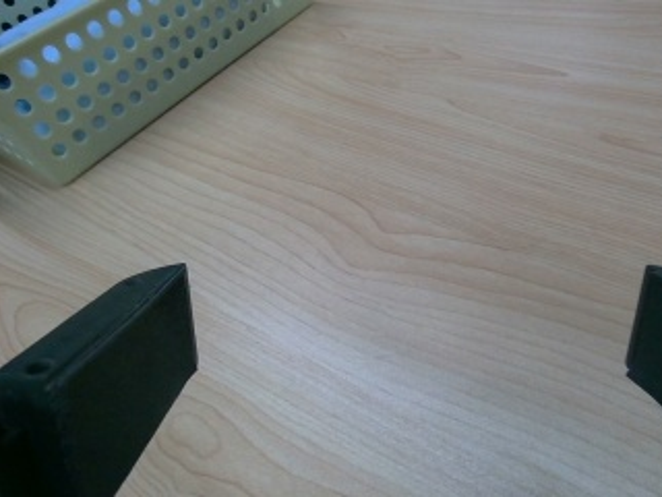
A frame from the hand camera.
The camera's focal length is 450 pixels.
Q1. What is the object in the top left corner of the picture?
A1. A plastic basket with round holes

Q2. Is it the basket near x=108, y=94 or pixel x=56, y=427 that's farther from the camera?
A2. the basket near x=108, y=94

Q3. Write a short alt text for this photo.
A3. Open gripper above a wood-grain tabletop

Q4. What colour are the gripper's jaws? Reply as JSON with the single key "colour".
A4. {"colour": "black"}

